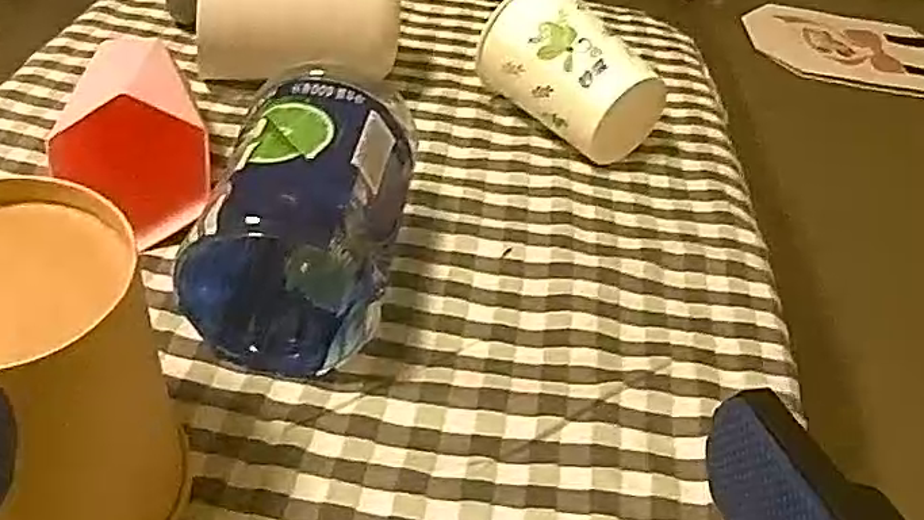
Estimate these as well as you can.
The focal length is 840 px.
- Let's figure out how wide the blue plastic bottle at <286, 260> is.
- about 0.063 m
- what length is the white cup at <549, 52>
- about 0.097 m
- Looking at this picture, how long is the blue plastic bottle at <286, 260>?
- about 0.112 m
- How broad is the white cup at <549, 52>?
- about 0.056 m
- Depth check: which is nearer the camera, the white cup at <549, 52> or the brown cup at <98, 474>?
- the brown cup
- How far does the brown cup at <98, 474> sit from the blue plastic bottle at <286, 260>?
- about 0.087 m
- Give me the range from the camera to the blue plastic bottle at <286, 260>.
- about 0.248 m
